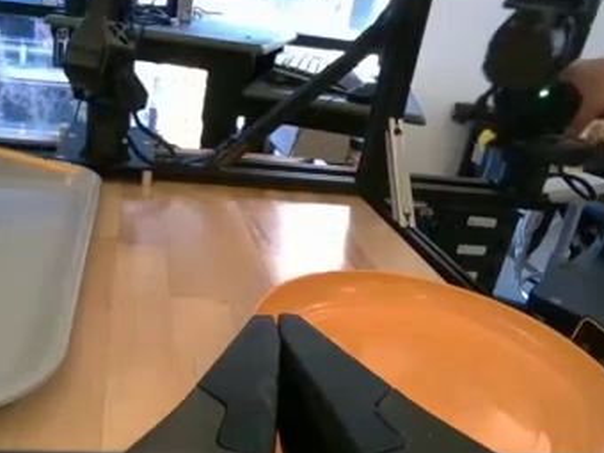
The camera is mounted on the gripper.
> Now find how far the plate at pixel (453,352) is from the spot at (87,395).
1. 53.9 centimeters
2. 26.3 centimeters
2
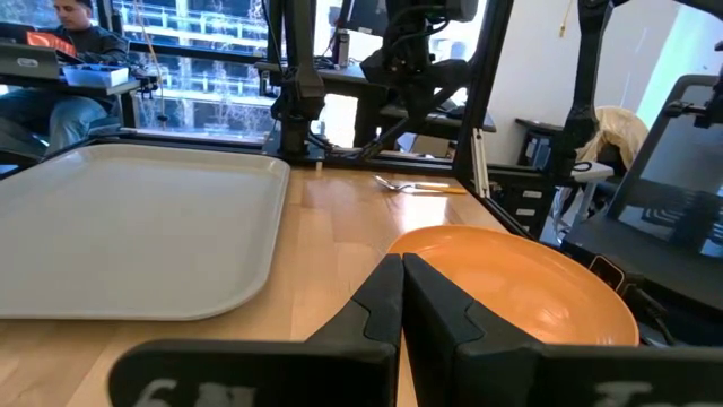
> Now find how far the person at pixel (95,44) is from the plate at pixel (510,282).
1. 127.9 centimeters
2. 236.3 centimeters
2
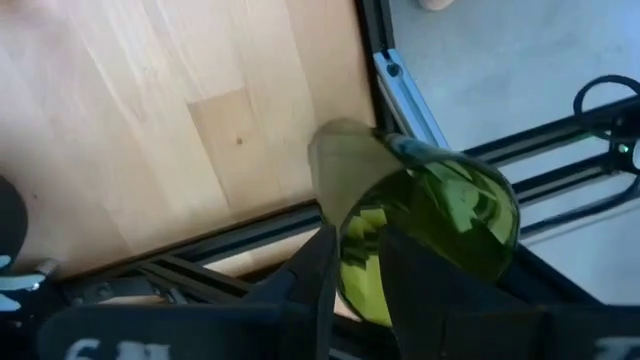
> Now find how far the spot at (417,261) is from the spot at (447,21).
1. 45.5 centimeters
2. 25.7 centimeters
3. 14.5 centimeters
2
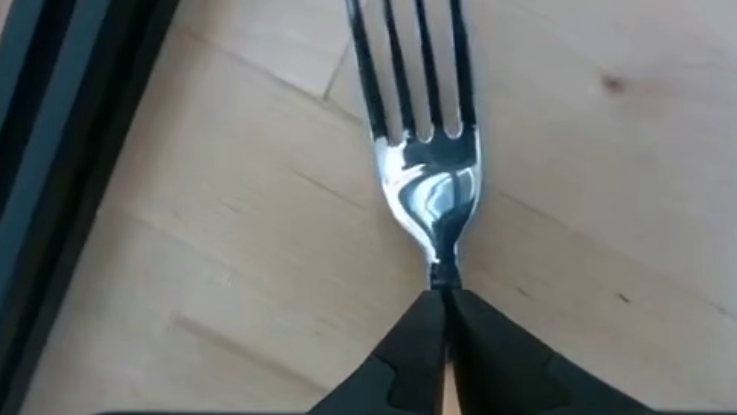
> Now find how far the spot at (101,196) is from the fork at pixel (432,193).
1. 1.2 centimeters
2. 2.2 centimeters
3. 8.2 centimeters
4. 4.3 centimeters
3
